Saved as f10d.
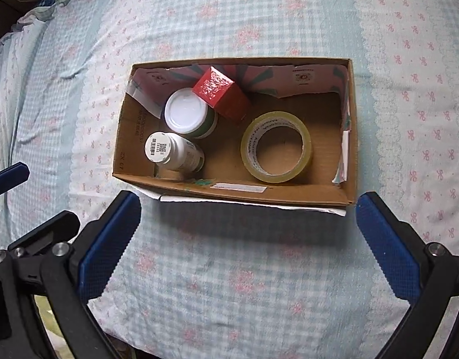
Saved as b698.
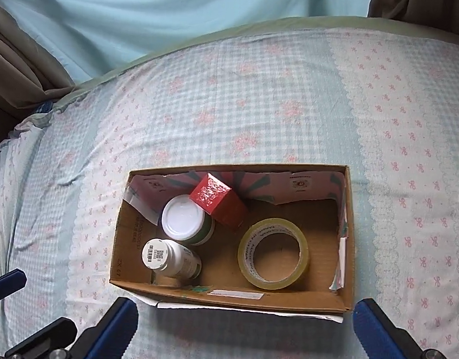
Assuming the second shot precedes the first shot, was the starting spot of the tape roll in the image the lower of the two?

yes

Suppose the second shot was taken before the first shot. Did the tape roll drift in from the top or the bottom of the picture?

the bottom

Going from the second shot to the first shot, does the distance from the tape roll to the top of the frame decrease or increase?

decrease

